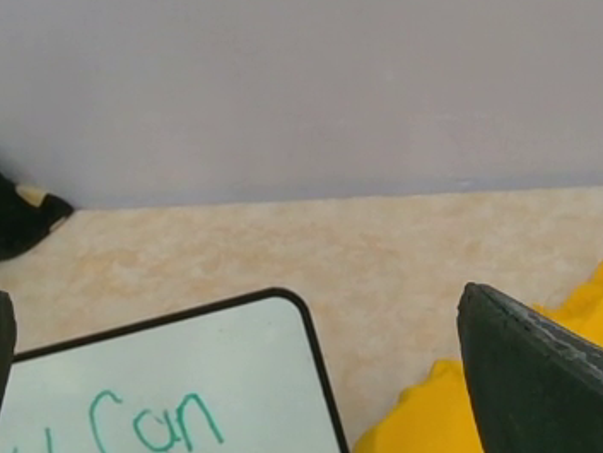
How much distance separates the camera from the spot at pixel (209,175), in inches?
about 32.3 in

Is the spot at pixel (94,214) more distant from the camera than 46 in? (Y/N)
N

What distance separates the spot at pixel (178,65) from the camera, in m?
about 0.726 m

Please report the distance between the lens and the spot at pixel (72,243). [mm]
about 831 mm

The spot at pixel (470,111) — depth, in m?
about 0.722 m

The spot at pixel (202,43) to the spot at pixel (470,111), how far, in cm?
about 26.8 cm

